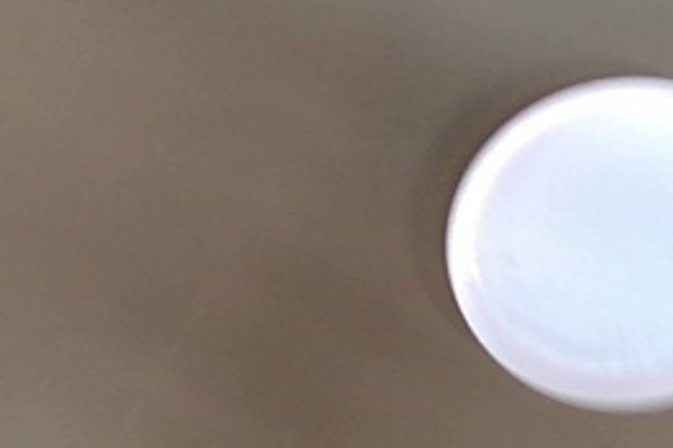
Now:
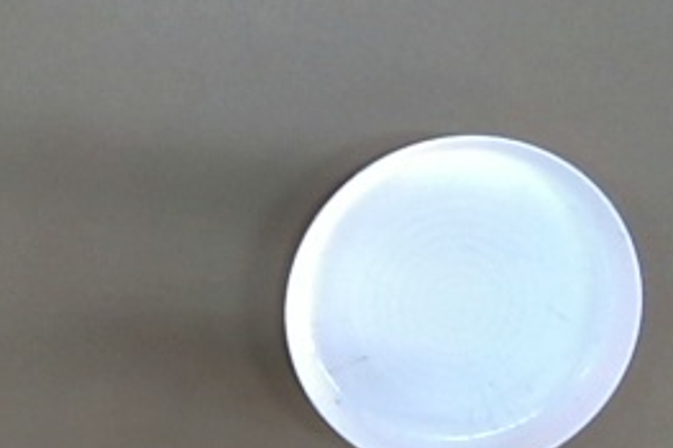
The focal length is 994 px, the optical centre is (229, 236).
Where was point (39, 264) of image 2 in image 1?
[249, 70]
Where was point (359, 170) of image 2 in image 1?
[578, 85]
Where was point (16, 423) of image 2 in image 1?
[177, 204]
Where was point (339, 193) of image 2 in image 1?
[553, 100]
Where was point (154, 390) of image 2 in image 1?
[310, 219]
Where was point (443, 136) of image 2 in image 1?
[666, 80]
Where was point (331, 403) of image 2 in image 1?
[466, 287]
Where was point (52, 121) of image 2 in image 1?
out of view
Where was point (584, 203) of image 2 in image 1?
out of view
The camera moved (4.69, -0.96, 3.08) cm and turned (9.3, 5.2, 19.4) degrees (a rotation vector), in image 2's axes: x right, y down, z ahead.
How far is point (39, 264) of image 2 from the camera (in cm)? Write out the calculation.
Match in image 1: (249, 70)
Lens distortion: small
Without the rotation = (249, 70) rotated by (-9.3, -5.2, -19.4) degrees = (132, 247)
Shift in x = 132 - 39 = 93 px
Pixels from centre = 132 - 229 = -97 px
Depth = (focal length × move right - pixels from centre × move ahead) / shift = (994 × 4.69 - (-97) × 3.08) / 93 = (4661.86 - (-298.76)) / 93 = 4960.62 / 93 = 53.3 cm
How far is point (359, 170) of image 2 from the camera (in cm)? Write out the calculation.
Match in image 1: (578, 85)
Lens distortion: small
Without the rotation = (578, 85) rotated by (-9.3, -5.2, -19.4) degrees = (436, 159)
Shift in x = 436 - 359 = 77 px
Pixels from centre = 436 - 229 = 207 px
Depth = (focal length × move right - pixels from centre × move ahead) / shift = (994 × 4.69 - 207 × 3.08) / 77 = (4661.86 - 637.56) / 77 = 4024.3 / 77 = 52.3 cm
